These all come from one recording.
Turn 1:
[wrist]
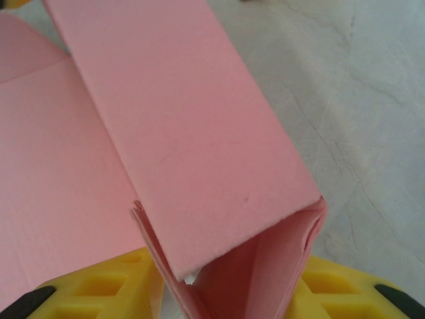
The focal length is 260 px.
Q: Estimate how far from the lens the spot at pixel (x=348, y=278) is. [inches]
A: About 2.6 in from the camera.
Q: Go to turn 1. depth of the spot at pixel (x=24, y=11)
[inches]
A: It's about 7.2 in away.
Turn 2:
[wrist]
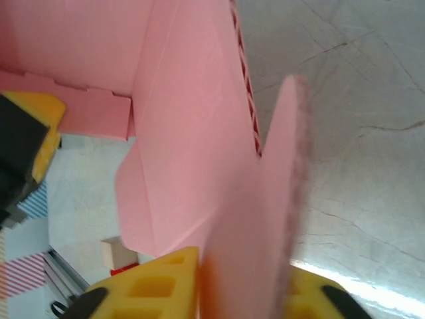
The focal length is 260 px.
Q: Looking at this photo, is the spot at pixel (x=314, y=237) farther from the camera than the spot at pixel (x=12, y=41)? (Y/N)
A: N.
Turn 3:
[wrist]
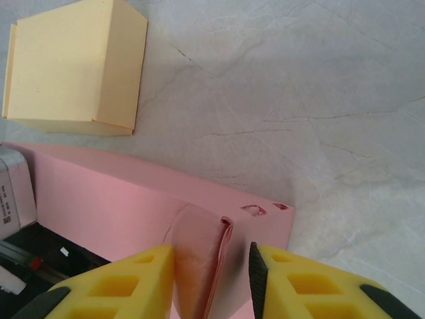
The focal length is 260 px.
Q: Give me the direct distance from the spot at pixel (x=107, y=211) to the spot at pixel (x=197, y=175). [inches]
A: Looks like 3.8 in.
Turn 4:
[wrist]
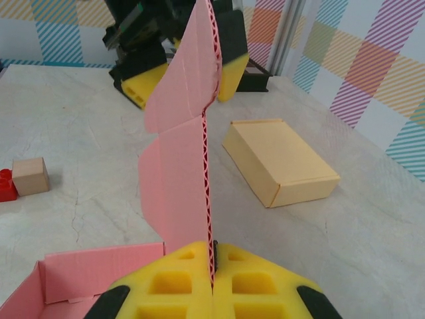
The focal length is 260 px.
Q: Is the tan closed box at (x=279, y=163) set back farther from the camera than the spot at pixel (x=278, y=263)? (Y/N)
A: Y.
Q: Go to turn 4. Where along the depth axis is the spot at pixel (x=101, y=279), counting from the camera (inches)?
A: About 8.7 in.
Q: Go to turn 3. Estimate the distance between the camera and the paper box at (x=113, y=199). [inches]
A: That's 4.3 in.
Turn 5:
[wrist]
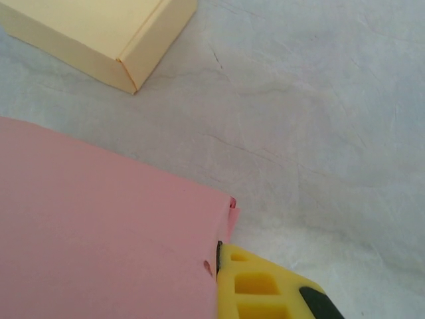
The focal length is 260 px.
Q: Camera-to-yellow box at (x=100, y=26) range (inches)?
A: It's roughly 7.7 in from the lens.
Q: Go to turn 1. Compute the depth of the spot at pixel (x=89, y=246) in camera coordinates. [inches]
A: Somewhere near 5.9 in.
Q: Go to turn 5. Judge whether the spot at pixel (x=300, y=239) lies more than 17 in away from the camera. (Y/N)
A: N.
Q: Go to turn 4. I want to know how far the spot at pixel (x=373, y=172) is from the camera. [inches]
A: It's roughly 17.9 in from the lens.
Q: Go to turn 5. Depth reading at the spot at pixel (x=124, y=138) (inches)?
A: The spot at pixel (x=124, y=138) sits about 8.6 in away.
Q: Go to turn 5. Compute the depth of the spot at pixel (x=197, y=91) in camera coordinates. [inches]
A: Roughly 8.9 in.
